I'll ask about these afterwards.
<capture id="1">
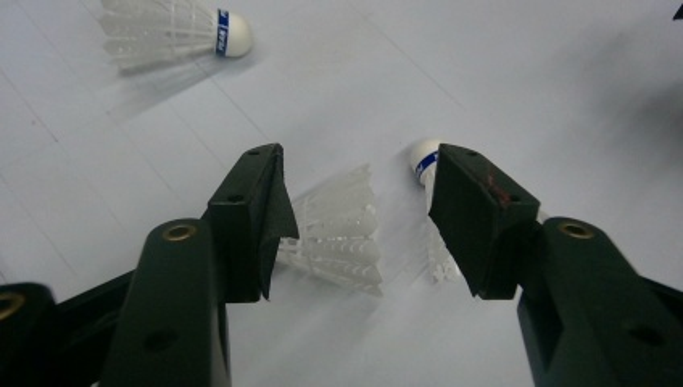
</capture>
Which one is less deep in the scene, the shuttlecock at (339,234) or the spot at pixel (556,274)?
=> It looks like the spot at pixel (556,274) is nearer.
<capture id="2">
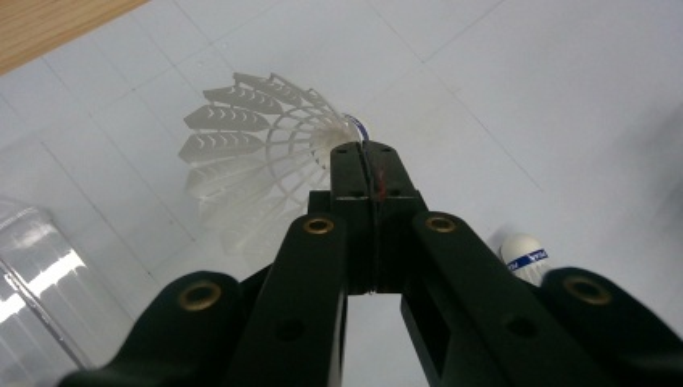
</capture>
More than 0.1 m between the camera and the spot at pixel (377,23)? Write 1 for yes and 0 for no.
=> 1
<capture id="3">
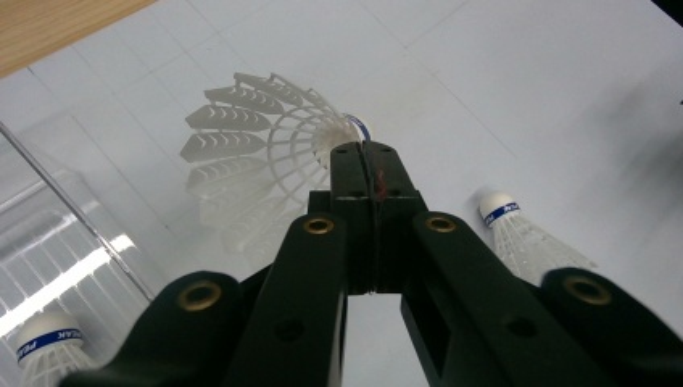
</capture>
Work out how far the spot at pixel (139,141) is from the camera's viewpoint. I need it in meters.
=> Estimated at 0.240 m.
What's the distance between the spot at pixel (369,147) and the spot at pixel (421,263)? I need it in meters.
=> The distance is about 0.061 m.
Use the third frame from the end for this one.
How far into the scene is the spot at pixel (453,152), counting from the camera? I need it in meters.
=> Estimated at 0.101 m.
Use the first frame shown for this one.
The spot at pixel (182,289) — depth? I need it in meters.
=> About 0.060 m.
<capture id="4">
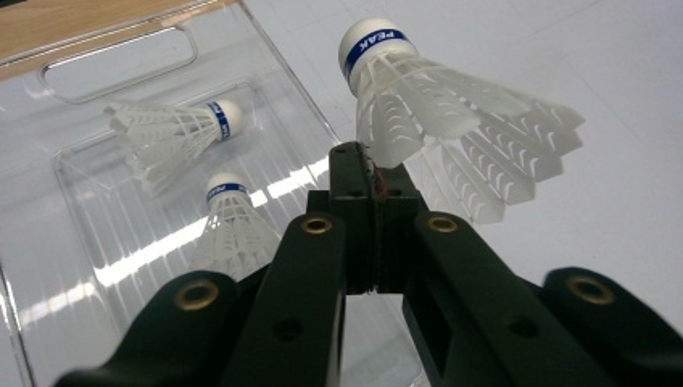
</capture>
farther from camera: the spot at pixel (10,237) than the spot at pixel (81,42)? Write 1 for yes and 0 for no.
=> 0
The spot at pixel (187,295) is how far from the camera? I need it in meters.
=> Roughly 0.060 m from the viewpoint.
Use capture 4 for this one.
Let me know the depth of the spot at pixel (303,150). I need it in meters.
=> Maybe 0.261 m.
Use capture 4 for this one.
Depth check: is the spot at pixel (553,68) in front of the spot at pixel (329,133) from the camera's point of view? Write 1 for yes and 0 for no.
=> 0
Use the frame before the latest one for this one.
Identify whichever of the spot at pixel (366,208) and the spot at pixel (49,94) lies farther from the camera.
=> It's the spot at pixel (49,94).
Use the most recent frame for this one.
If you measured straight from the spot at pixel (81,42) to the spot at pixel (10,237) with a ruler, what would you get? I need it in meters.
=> My estimate is 0.174 m.
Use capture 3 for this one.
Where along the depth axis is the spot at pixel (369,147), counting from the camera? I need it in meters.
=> Estimated at 0.128 m.
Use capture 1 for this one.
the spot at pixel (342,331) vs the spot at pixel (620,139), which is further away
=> Farther: the spot at pixel (620,139)
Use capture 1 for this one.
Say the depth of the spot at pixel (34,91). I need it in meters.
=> Depth: 0.199 m.
